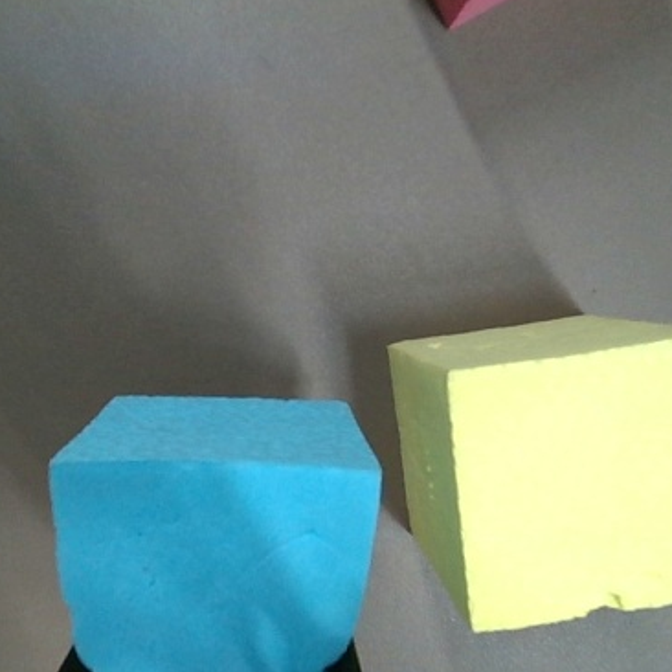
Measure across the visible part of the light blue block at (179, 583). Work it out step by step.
Physical span ≈ 5.4 cm
Edges: (62, 580), (364, 588)
Span in pixels = √((364 − 62)² + (588 − 580)²) = 302 px
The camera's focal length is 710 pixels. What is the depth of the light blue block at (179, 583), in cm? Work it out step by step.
Depth = focal length × physical span ÷ span in pixels = 710 × 5.4 ÷ 302 = 12.7 cm
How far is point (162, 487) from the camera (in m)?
0.122
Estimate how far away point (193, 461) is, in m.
0.121
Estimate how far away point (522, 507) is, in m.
0.148
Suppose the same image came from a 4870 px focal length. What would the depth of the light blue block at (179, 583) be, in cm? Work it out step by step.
Depth = focal length × physical span ÷ span in pixels = 4870 × 5.4 ÷ 302 = 87.1 cm
